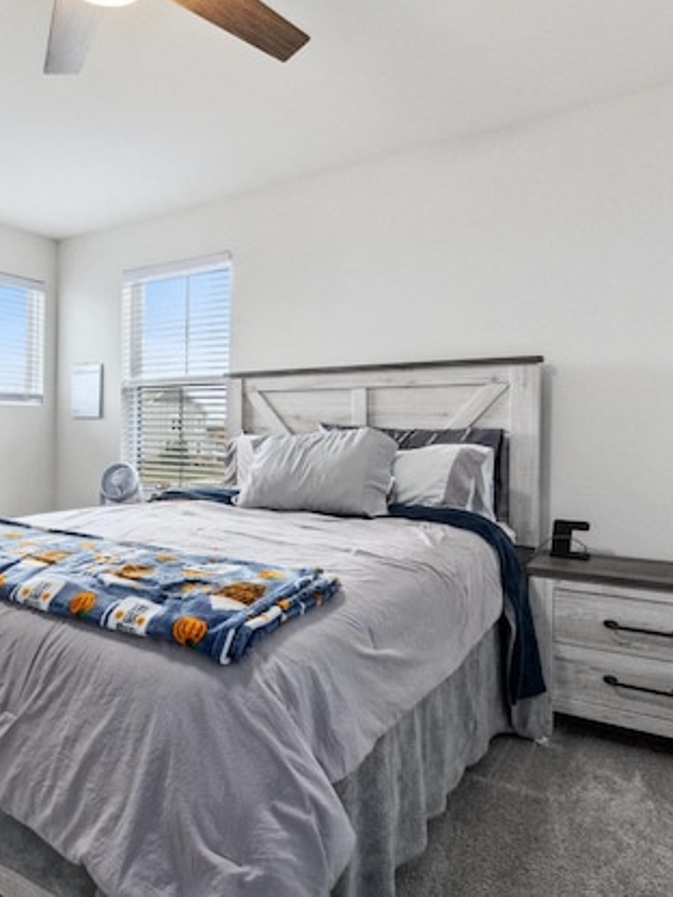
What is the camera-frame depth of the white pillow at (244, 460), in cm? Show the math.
Edges: (253, 434), (224, 485)
Real size across the view ≈ 29.4 cm
Size in pixels = √((253 − 224)² + (485 − 434)²) = 59 px
Focal length ≈ 690 px
Depth = focal length × real size / size in pixels = 690 × 29.4 / 59 = 343.8 cm
